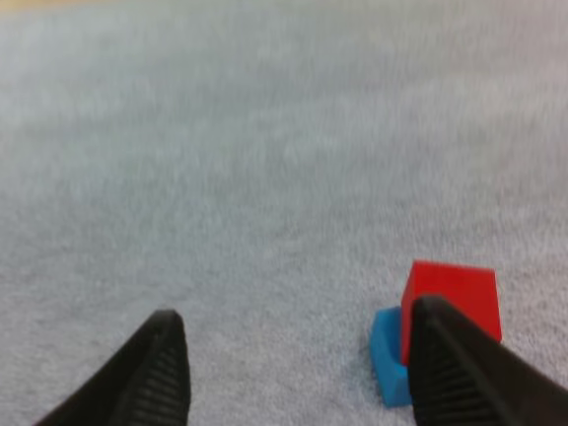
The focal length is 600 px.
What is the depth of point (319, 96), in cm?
49.0
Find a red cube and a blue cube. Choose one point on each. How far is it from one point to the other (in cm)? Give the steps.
Red cube: at (467, 287), depth ≈ 26.8 cm
Blue cube: at (391, 374), depth ≈ 28.8 cm
Offset across the image ≈ 5.3 cm
Depth offset = 28.8 − 26.8 = 2.0 cm
Total distance = √(offset across the image² + depth offset²) = √(5.3² + 2.0²) = 5.7 cm
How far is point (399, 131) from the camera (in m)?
0.45
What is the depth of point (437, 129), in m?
0.45
